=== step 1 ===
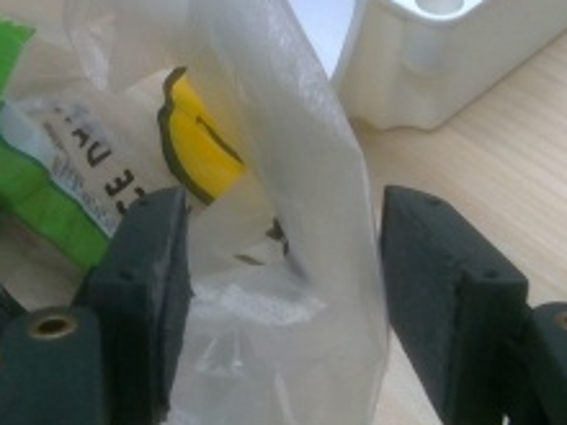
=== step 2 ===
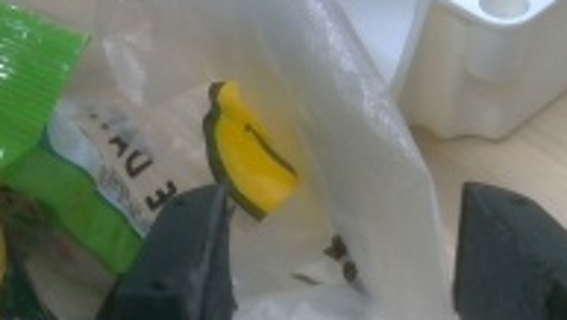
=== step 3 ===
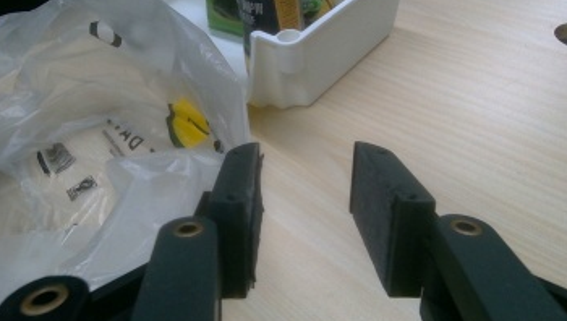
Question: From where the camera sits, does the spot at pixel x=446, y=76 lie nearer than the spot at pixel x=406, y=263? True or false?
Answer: False

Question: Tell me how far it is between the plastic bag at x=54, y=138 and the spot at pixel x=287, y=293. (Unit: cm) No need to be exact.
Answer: 25

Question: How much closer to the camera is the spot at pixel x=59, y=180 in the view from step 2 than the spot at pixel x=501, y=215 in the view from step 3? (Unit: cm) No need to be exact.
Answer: 9

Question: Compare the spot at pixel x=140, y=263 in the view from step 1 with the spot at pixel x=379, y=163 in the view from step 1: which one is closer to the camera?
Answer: spot at pixel x=140, y=263 in the view from step 1

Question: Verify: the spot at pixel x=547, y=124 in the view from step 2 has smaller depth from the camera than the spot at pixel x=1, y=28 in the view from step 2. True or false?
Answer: False

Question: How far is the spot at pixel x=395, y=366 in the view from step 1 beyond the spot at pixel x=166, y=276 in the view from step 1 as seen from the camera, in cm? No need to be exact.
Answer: 13

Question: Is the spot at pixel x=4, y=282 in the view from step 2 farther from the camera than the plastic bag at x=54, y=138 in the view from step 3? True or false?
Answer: False

